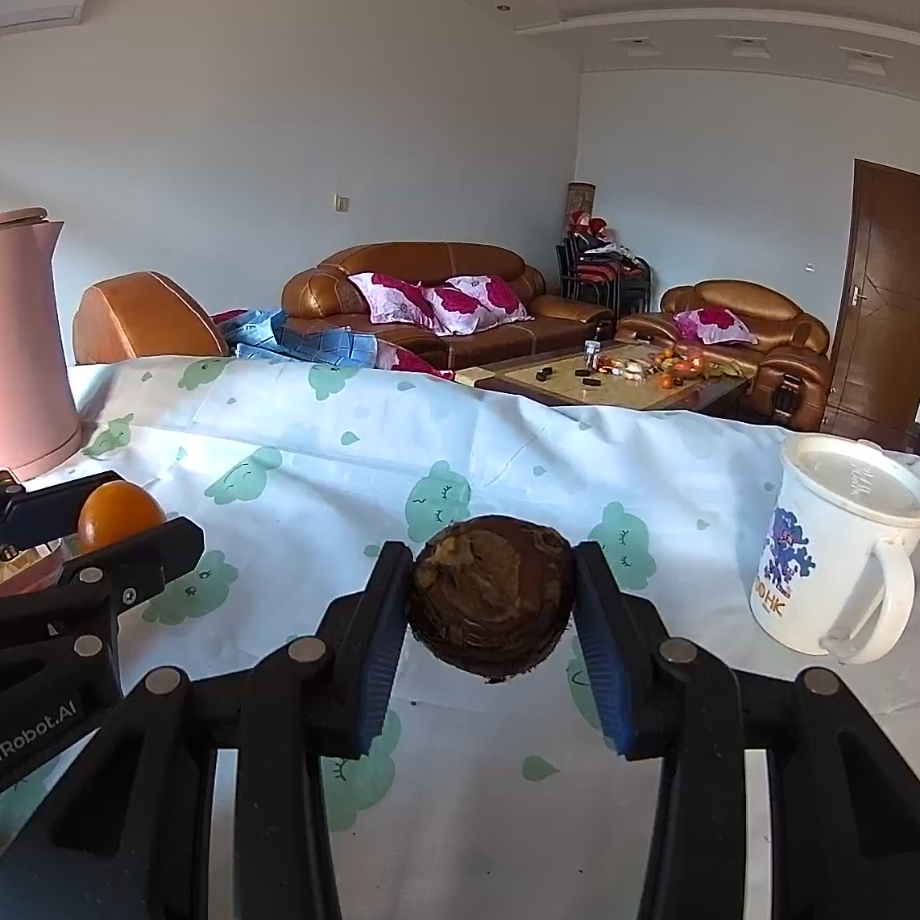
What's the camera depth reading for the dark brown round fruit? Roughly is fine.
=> Around 10 centimeters.
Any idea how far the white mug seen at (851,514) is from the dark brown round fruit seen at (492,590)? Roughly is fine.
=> Around 18 centimeters.
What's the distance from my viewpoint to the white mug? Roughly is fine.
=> Around 17 centimeters.
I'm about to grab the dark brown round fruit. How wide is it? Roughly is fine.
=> Around 4 centimeters.
